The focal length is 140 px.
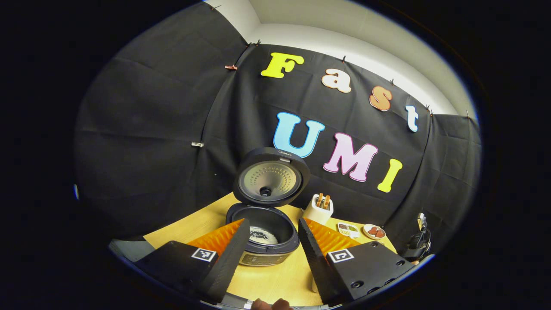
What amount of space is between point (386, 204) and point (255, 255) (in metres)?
1.134

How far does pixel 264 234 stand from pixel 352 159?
30.27 inches

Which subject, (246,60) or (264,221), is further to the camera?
(246,60)

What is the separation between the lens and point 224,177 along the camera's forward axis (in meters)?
0.973

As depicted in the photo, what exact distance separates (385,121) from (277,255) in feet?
3.742

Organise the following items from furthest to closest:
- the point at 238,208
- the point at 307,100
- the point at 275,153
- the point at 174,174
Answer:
1. the point at 307,100
2. the point at 174,174
3. the point at 238,208
4. the point at 275,153

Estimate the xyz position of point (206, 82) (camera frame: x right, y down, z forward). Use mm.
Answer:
(-499, -586, 721)

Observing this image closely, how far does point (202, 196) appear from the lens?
93.1 cm

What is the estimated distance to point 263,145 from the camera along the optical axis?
95.1 cm

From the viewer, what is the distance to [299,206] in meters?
0.945

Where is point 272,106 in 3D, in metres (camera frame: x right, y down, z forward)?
(-0.050, -0.408, 0.919)

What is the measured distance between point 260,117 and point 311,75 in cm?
55.9

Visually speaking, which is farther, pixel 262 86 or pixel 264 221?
pixel 262 86

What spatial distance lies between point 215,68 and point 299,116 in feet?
2.460

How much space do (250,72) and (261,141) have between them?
66.0 centimetres

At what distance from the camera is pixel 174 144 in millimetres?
671

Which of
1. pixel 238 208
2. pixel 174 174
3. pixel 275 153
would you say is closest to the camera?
pixel 275 153

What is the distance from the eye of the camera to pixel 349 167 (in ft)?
2.871

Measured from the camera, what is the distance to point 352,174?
875 millimetres

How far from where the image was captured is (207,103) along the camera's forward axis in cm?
83.2

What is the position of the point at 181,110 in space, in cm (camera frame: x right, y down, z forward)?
(-59.0, -32.1, 63.8)

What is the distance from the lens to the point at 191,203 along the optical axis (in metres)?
0.903
